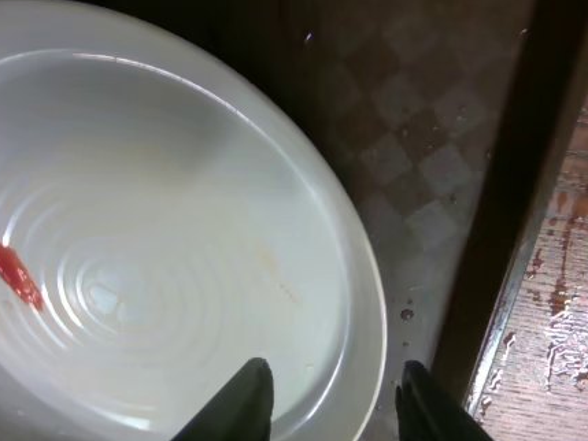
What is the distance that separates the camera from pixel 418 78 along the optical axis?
0.125m

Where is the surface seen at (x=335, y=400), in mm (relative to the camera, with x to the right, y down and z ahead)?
(15, 64, 158)

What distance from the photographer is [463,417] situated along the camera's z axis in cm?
6.6

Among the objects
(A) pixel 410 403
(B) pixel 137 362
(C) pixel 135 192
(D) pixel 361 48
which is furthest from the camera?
(B) pixel 137 362

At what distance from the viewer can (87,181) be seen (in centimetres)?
14.9

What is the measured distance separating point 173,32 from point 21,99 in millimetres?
51

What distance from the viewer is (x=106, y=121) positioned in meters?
0.138

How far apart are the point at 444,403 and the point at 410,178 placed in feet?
0.256

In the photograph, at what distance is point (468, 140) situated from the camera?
12.8cm

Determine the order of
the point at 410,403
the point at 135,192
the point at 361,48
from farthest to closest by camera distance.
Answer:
the point at 135,192 > the point at 361,48 > the point at 410,403

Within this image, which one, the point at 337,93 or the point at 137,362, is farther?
the point at 137,362

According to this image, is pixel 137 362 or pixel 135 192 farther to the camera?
pixel 137 362

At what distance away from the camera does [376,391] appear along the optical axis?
0.146 metres

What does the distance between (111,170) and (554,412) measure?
17.6 centimetres

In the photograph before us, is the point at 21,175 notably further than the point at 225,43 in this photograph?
Yes

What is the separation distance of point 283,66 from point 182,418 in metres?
0.139

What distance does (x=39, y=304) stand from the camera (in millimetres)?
173

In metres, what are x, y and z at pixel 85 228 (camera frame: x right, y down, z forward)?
(-0.070, 0.003, 0.157)

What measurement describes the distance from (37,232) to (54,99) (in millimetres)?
50

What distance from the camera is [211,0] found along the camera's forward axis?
12.9 centimetres

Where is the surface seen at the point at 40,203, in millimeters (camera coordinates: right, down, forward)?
(-85, -6, 157)

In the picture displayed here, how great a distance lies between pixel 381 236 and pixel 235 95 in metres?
0.062

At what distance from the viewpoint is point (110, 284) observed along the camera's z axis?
0.537 ft
